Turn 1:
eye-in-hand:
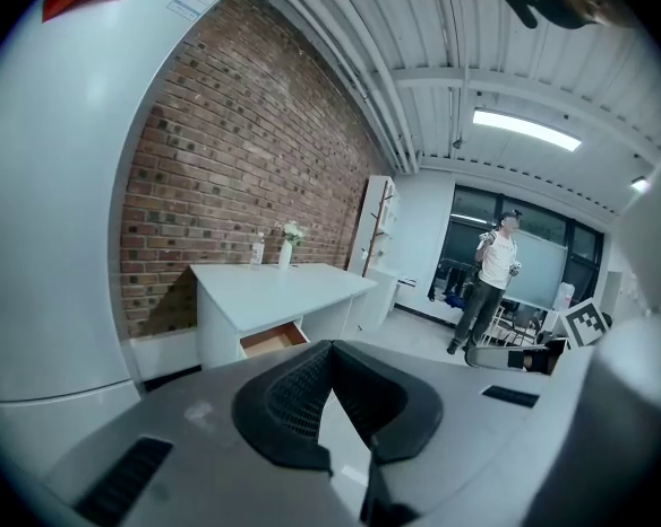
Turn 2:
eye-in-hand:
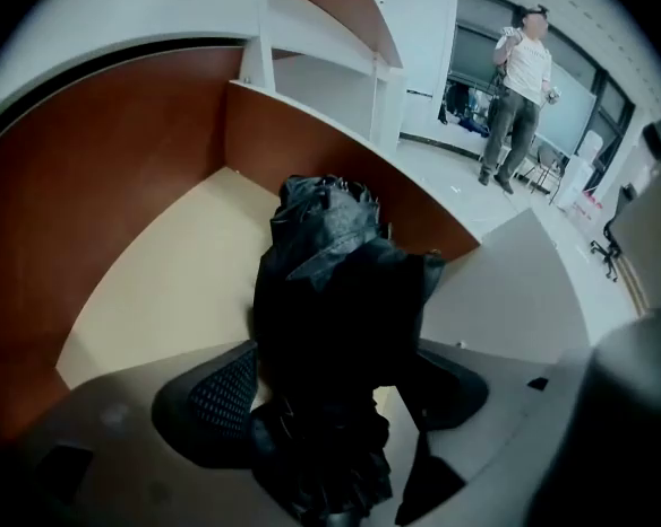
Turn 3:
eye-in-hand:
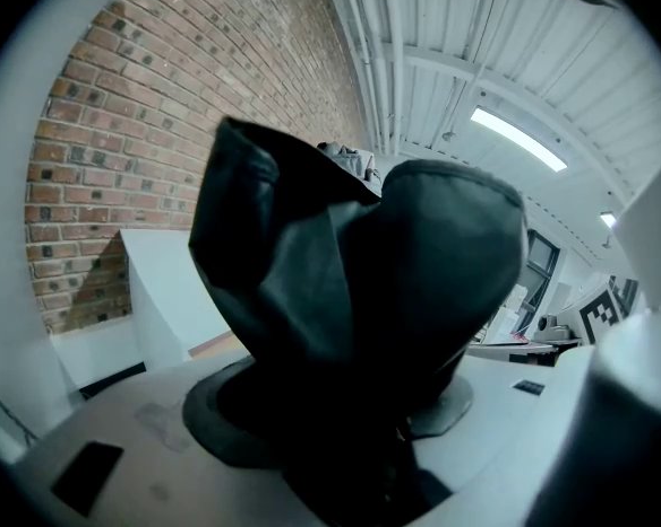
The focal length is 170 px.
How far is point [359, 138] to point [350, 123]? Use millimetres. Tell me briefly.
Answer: Looks like 437 mm.
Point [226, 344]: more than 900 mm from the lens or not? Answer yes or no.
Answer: No.
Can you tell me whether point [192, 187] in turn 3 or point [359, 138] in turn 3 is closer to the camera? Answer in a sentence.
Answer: Point [192, 187] in turn 3 is the nearer one.
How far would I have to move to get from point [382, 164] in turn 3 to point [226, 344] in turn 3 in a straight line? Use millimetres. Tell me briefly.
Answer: ~3167 mm
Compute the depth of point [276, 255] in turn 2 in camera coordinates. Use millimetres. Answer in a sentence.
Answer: It's roughly 102 mm from the lens.
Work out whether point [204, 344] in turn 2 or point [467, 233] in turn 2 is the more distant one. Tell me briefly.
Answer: Point [467, 233] in turn 2, by depth.
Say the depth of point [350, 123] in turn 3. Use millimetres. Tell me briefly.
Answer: Roughly 1474 mm from the viewpoint.
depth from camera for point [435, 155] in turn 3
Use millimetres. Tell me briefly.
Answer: About 2315 mm from the camera.
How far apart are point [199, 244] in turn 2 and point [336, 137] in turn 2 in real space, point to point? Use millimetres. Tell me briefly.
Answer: roughly 143 mm
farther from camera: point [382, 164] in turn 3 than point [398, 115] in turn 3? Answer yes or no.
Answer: Yes.
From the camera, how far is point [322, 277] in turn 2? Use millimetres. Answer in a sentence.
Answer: Its depth is about 89 mm.
